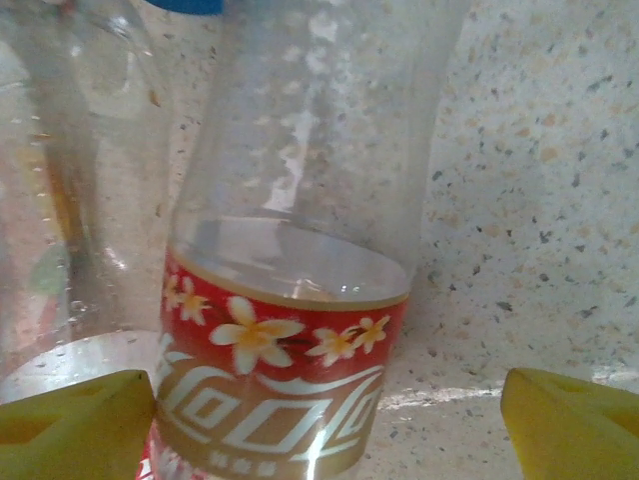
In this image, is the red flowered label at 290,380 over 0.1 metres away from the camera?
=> No.
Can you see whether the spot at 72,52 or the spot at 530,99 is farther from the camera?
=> The spot at 72,52.
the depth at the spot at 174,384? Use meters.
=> Approximately 0.088 metres.
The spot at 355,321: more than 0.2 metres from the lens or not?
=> No.
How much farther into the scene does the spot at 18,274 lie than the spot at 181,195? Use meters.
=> Approximately 0.043 metres.
